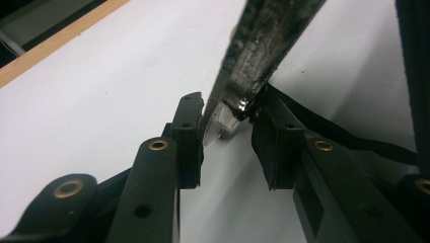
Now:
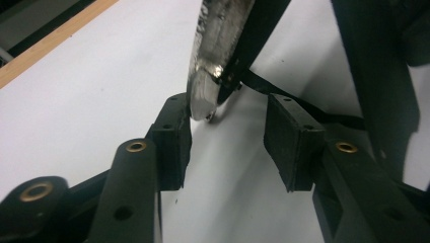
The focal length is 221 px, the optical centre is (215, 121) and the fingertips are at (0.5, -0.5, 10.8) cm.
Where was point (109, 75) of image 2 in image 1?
[114, 77]
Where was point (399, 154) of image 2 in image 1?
out of view
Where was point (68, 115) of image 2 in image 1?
[69, 118]
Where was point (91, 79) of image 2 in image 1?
[96, 80]
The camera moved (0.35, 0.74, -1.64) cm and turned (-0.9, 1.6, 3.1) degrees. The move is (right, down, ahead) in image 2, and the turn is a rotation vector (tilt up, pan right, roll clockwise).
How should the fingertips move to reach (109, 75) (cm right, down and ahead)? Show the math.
Same point in image 1: (114, 77)
Lens distortion: small
Without the rotation = (114, 77) rotated by (0.9, -1.6, -3.1) degrees = (104, 79)
Disparity in x = 104 - 109 = -5 px, too small to triangulate
Depth ≈ 22.7 cm
Right of the camera = (x - centre x) · depth / focal length = (109 - 215) · 22.7 / 221 = -10.9 cm
Down from the camera = (y - centre y) · depth / focal length = (75 - 121) · 22.7 / 221 = -4.7 cm
From the fingertips = (right, down, depth) - fingertips = (-10.9, -4.7, 22.7) - (0.5, -0.5, 10.8) = (-11.4, -4.2, 11.9) cm
Is that point where the fingertips would close? no
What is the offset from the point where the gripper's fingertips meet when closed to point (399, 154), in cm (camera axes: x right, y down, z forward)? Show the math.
Same point in image 1: out of view, so can't triangulate
Depth ≈ 10.5 cm
Right of the camera = (x - centre x) · depth / focal length = (399 - 215) · 10.5 / 221 = 8.7 cm
Down from the camera = (y - centre y) · depth / focal length = (154 - 121) · 10.5 / 221 = 1.6 cm
From the fingertips = (right, down, depth) - fingertips = (8.7, 1.6, 10.5) - (0.5, -0.5, 10.8) = (8.2, 2.1, -0.3) cm
Is that point where the fingertips would close? no
